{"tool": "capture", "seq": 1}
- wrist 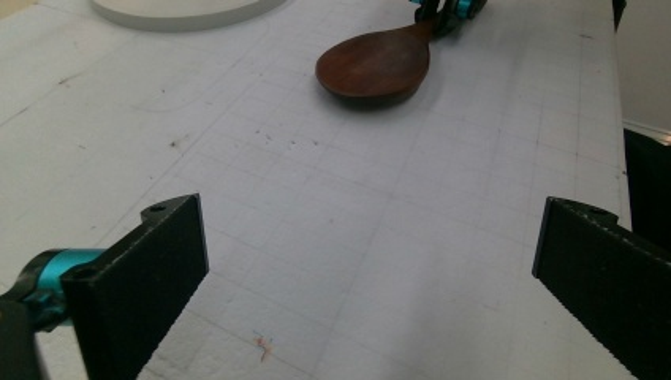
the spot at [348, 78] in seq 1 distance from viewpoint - 241 mm
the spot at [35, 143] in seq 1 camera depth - 214 mm
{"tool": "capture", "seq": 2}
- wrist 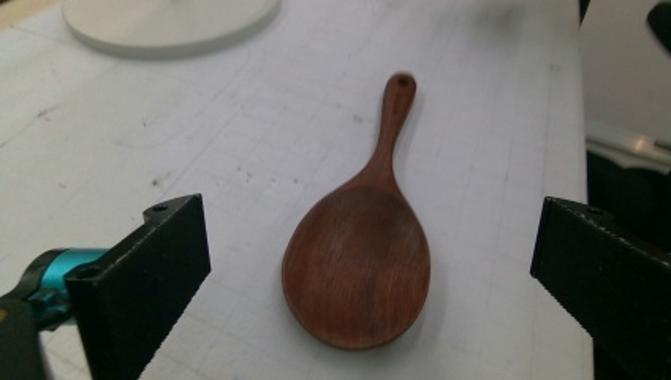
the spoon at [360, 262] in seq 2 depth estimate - 176 mm
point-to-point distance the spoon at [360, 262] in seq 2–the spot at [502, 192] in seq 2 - 114 mm
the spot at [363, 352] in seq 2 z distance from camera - 162 mm
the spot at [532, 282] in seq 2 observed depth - 187 mm
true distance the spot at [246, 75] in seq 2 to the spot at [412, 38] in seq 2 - 166 mm
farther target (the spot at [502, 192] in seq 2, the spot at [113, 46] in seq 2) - the spot at [113, 46] in seq 2
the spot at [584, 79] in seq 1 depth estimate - 261 mm
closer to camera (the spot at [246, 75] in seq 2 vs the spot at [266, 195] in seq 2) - the spot at [266, 195] in seq 2
